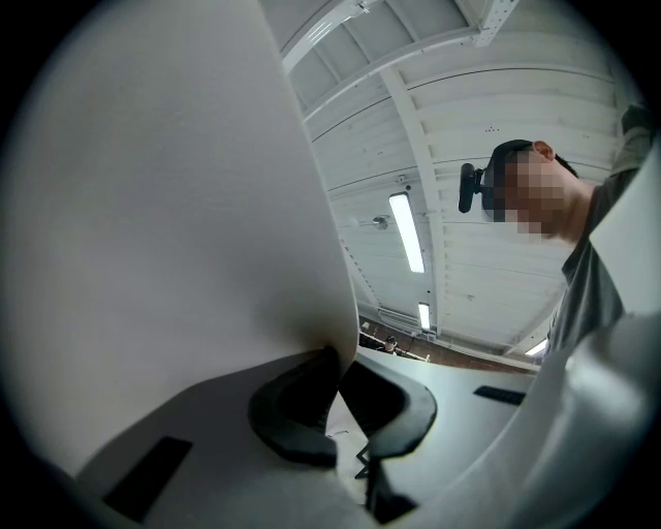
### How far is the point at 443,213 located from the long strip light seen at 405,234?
0.47 m

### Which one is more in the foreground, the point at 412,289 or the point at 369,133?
the point at 369,133

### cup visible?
no

